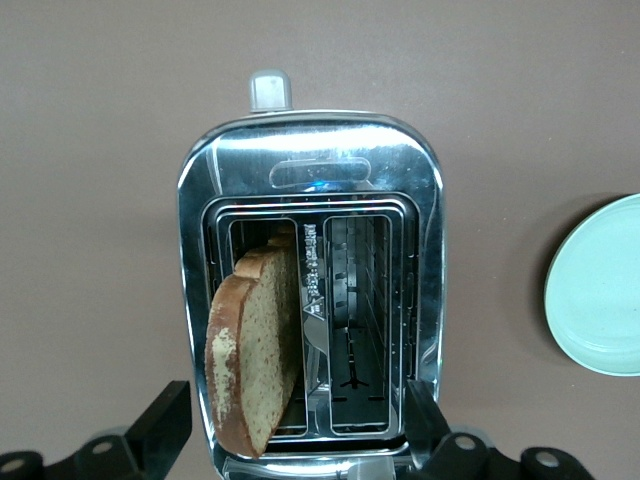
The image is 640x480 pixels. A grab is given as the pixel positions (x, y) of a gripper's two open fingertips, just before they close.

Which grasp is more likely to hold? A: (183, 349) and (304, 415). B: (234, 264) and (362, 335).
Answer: A

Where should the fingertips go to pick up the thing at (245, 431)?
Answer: [[200, 365], [283, 361]]

